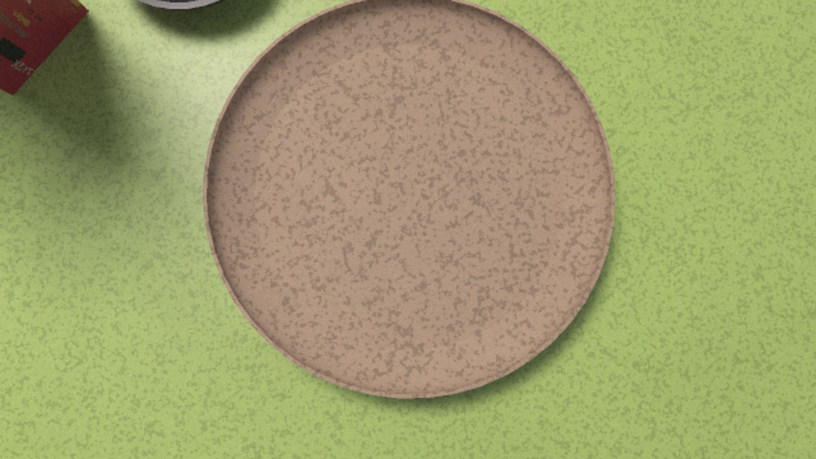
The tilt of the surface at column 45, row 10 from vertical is 0°.
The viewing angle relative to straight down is 7°.
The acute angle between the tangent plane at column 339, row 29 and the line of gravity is 57°.
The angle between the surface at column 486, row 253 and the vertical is 90°.
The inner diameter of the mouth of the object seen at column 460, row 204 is 18 centimeters.
